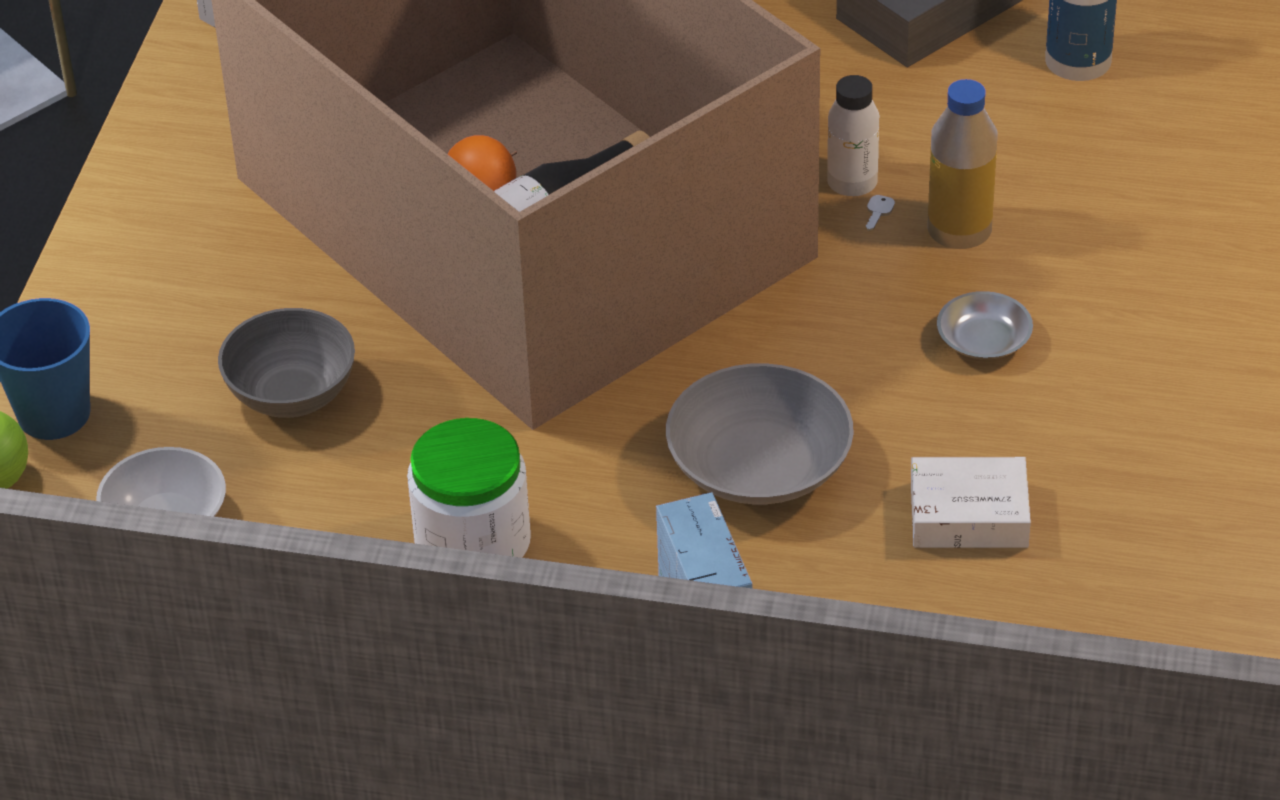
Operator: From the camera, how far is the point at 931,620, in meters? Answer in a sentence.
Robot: I'd say 2.02 meters.
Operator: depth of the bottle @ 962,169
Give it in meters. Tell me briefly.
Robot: Depth: 2.75 meters.
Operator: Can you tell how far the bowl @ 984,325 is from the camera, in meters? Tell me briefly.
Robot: Looks like 2.74 meters.
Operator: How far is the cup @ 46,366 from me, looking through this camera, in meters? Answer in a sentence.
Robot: It's roughly 2.62 meters from the lens.
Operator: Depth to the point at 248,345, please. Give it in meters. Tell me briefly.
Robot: 2.72 meters or so.
